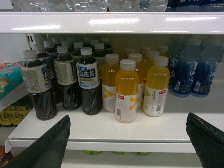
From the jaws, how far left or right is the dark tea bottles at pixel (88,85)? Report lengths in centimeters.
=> 9 centimeters to the left
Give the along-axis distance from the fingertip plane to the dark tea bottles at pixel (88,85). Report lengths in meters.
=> 0.27 meters
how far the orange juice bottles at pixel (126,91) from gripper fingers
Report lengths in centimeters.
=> 27 centimeters
